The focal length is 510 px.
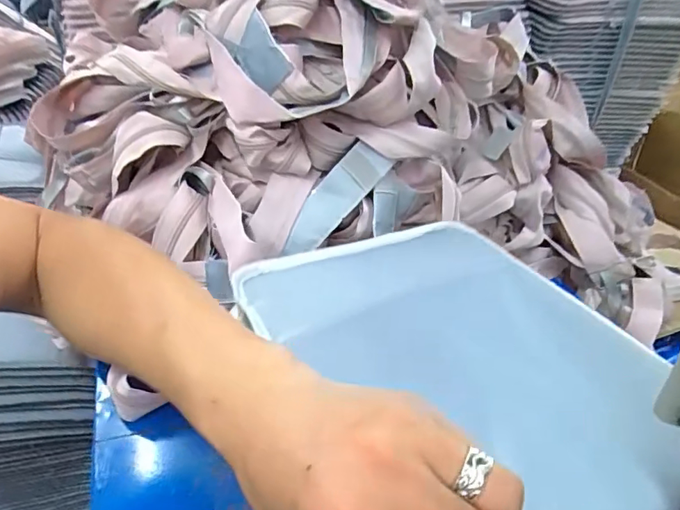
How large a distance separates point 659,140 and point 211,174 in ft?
4.230

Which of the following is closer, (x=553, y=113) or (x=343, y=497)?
(x=343, y=497)

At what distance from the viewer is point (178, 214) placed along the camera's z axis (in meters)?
0.486

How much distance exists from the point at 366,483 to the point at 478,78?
0.439 m

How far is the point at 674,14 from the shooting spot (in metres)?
0.854

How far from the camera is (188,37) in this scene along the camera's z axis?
0.488 m

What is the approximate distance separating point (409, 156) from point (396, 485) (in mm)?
364

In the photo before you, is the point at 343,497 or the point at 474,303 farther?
the point at 474,303

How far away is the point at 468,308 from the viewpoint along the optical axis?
13.00 inches

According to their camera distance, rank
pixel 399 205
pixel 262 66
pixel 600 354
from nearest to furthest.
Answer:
pixel 600 354 → pixel 262 66 → pixel 399 205

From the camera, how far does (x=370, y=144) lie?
1.592 ft

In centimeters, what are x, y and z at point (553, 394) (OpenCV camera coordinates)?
(12.4, 8.1, 28.7)

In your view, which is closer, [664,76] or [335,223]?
[335,223]

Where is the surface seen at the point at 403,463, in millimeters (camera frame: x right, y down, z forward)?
(23, 77, 178)

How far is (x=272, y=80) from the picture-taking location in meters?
0.457

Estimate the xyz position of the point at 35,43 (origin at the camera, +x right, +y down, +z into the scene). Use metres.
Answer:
(-0.621, -0.428, 1.093)

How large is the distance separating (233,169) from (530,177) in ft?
1.051

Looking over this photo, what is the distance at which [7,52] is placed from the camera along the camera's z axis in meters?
1.087

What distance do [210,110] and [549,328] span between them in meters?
0.349

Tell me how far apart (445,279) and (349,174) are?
0.164 metres

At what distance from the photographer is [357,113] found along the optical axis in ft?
1.593

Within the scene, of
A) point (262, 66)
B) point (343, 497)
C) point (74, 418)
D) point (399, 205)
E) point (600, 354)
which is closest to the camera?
point (343, 497)

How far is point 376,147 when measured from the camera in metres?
0.484
